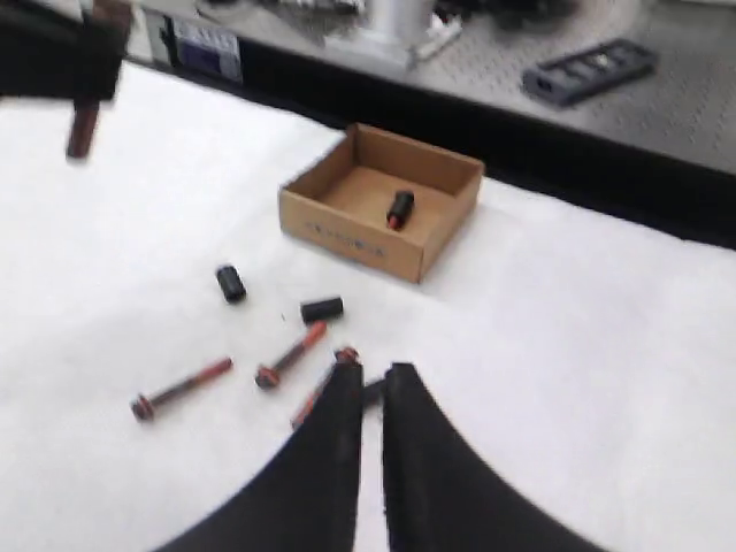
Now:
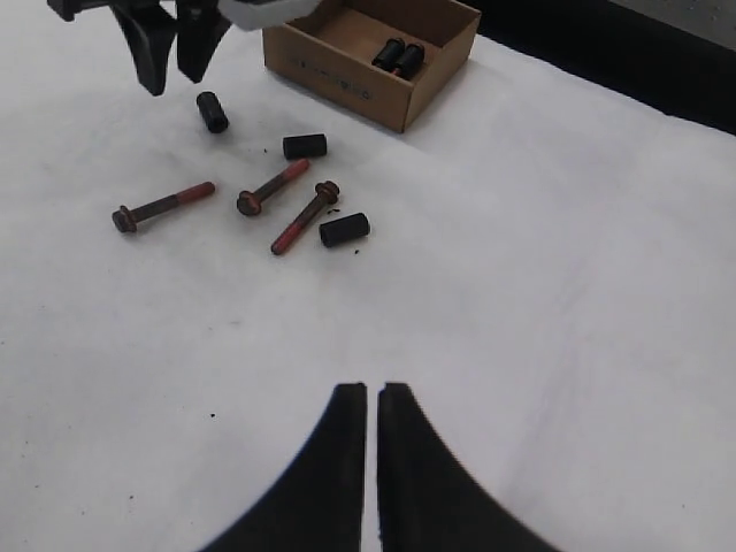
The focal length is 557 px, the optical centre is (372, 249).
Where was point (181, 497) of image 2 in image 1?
out of view
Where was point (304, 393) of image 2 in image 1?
out of view
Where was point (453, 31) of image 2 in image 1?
[461, 182]
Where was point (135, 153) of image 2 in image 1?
[155, 333]
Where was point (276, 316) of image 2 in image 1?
hidden
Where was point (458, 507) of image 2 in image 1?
on the gripper
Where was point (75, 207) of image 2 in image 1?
[94, 397]
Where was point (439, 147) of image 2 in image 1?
[457, 297]
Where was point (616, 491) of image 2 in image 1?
out of view
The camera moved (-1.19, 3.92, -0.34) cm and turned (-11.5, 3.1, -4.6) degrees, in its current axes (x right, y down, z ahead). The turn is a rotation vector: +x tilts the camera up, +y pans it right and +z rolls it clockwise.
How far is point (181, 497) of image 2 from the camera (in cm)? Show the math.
Match in image 1: out of view, so can't triangulate
Estimated depth ≈ 30.7 cm
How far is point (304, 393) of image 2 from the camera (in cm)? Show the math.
Match in image 1: out of view, so can't triangulate
Estimated depth ≈ 35.0 cm
